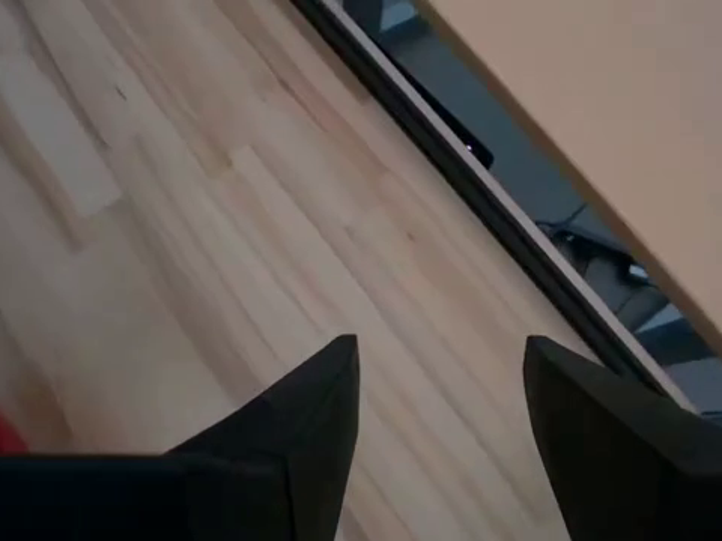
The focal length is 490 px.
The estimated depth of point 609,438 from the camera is 2.7 in.
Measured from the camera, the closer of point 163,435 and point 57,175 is point 163,435.
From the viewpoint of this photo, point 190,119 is 19.4 in away.
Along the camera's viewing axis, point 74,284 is 17.1 in out.
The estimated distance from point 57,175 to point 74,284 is 4.4 in.
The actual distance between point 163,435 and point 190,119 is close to 11.6 in.
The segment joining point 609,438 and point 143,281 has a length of 17.0 in.
